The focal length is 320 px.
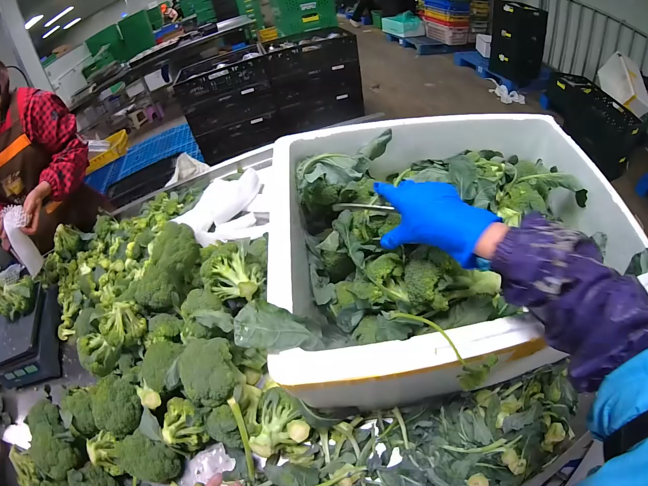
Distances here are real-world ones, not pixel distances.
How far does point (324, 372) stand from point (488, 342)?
0.552ft

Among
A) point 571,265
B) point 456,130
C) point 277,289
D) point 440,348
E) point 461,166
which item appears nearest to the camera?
point 571,265

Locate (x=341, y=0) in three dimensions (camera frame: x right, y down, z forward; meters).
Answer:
(0.300, -4.388, 4.467)

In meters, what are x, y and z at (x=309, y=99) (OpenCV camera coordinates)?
(-0.095, -0.940, 1.918)

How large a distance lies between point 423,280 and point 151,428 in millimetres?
513

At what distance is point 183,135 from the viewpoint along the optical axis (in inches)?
95.89

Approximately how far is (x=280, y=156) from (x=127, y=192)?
1610 mm

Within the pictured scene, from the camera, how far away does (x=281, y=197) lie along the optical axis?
1.503 ft

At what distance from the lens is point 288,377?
0.950ft

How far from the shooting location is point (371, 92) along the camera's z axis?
9.039 ft

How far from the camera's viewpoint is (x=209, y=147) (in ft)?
6.44

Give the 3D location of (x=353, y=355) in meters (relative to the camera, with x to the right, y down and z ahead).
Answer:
(0.028, 0.109, 0.293)

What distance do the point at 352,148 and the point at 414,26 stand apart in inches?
141.83

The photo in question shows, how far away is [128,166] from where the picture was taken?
2.23 metres

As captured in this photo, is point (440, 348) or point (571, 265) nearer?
point (571, 265)

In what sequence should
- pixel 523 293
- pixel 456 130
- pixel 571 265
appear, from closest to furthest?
pixel 571 265 → pixel 523 293 → pixel 456 130

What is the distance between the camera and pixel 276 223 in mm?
426

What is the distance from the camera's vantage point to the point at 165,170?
1.66 metres

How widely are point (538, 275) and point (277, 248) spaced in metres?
0.30

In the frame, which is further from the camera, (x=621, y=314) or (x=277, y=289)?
(x=277, y=289)

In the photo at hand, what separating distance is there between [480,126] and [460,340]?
0.46m

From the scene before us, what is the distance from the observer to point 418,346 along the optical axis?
28.9cm

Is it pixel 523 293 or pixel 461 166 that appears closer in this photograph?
pixel 523 293
